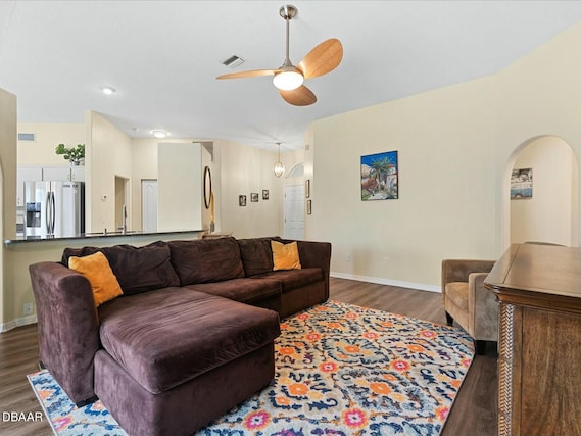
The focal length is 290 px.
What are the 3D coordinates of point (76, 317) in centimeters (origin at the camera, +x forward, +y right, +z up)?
(169, -126, -58)

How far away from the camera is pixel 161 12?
2.49 metres

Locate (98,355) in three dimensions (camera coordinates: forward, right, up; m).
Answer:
(1.71, -1.14, -0.82)

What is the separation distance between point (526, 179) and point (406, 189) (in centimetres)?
221

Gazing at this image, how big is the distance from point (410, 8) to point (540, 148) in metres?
3.84

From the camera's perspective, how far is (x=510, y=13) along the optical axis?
8.45ft

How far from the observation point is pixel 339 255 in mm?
5262

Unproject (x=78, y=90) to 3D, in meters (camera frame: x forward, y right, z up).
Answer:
(4.00, -2.95, 1.77)

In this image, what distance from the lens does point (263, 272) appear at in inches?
137

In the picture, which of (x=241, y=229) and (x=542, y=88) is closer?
(x=542, y=88)

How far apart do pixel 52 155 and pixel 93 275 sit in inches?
184

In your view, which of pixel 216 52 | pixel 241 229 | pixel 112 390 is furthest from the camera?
pixel 241 229

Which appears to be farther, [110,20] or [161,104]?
[161,104]

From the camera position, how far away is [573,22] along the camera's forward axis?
2725 mm

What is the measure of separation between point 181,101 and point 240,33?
6.86 feet

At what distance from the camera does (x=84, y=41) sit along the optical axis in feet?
9.44

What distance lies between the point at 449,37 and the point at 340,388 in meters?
3.31

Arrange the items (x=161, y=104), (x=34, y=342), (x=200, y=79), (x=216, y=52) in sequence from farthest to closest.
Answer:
(x=161, y=104), (x=200, y=79), (x=216, y=52), (x=34, y=342)

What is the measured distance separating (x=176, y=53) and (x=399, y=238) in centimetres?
388

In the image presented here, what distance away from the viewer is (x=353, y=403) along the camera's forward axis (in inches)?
69.0

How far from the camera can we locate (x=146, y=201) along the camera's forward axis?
6.65m

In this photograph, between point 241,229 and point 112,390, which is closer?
point 112,390

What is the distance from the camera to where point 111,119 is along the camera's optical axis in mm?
5274
